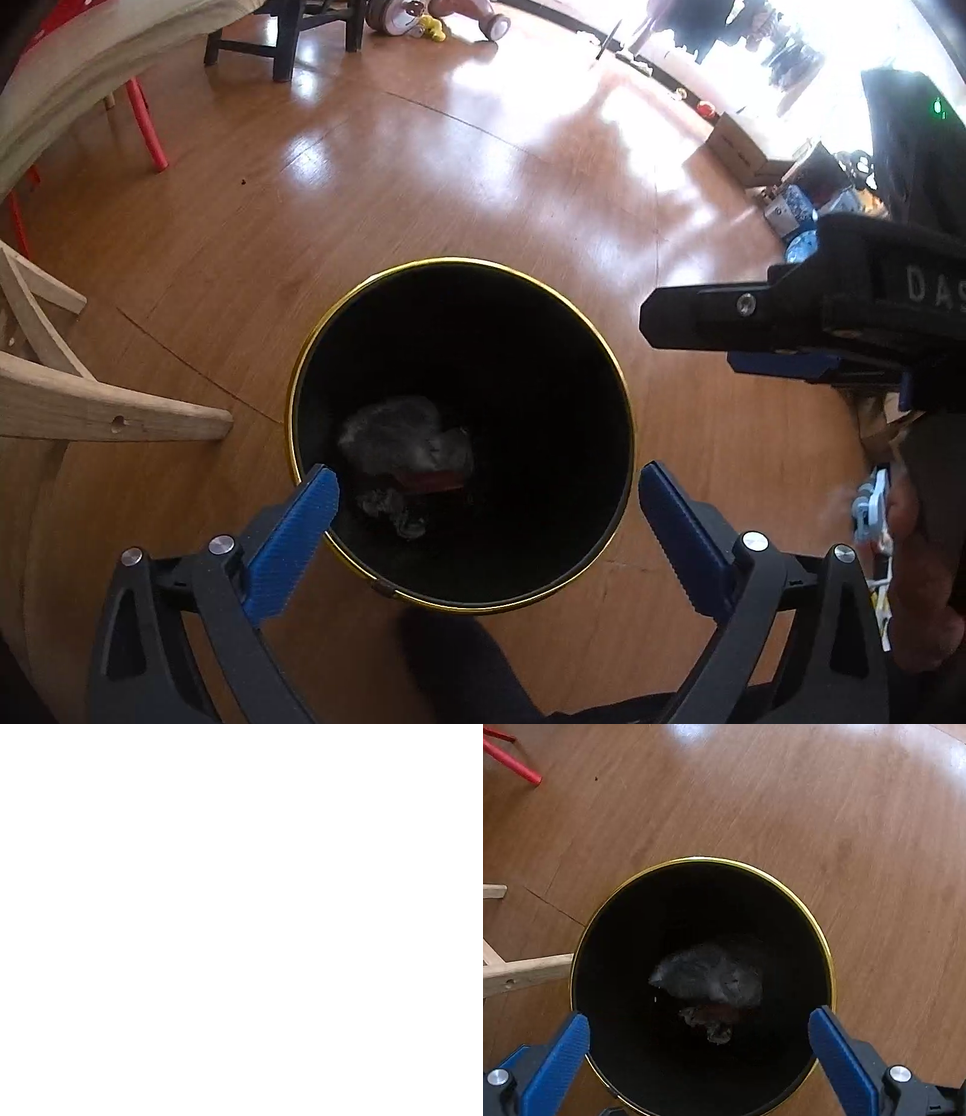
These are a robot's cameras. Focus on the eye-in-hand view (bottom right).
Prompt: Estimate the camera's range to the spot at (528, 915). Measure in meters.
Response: 0.601 meters

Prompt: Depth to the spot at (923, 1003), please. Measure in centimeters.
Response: 41.7 centimeters

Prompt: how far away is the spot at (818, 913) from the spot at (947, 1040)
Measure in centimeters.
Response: 33.2 centimeters

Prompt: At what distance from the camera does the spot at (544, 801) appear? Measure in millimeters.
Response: 669 millimeters

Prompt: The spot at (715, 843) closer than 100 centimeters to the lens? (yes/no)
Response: Yes

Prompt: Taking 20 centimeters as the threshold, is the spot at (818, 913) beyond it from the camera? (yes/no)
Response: Yes

